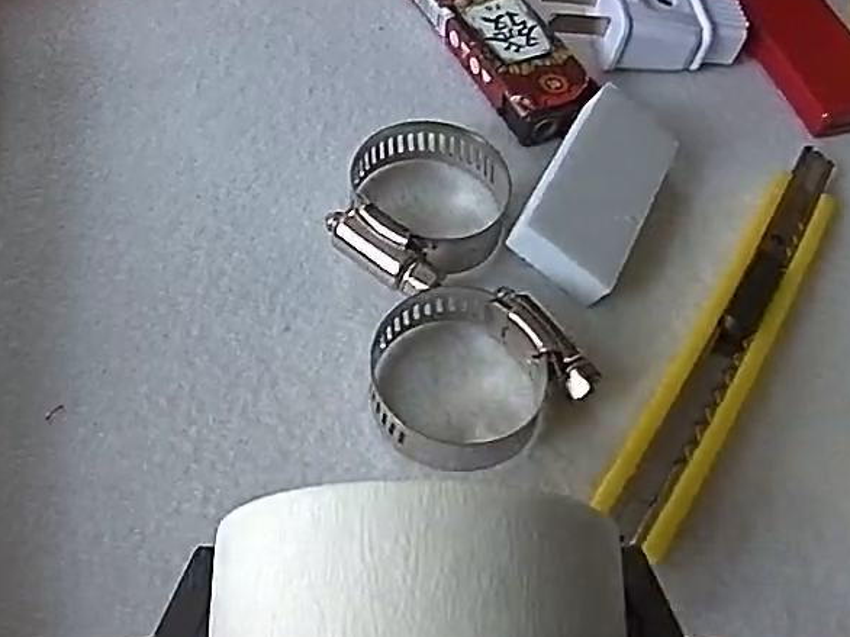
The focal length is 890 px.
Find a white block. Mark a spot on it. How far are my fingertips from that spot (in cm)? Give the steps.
Where the fingertips would meet: at (414, 580), depth: about 13.1 cm
White block: at (592, 193), depth: about 18.7 cm
Forward = object depth - fingertip depth = 18.7 - 13.1 = 5.6 cm
Right of the fingertips: about 3.8 cm
Down from the fingertips: about -6.8 cm
Straight-line distance = sqrt(forward^2 + right^2 + down^2) = sqrt(5.6^2 + 3.8^2 + (-6.8)^2) = 9.6 cm
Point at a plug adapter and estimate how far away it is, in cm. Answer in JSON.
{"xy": [650, 12], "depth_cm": 21.5}
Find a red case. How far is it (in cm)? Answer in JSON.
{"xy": [802, 41], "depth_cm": 22.6}
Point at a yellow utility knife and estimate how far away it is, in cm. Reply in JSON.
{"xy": [730, 346], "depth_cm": 17.8}
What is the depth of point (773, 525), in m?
0.164
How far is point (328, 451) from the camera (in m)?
0.167
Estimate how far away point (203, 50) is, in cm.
22.2
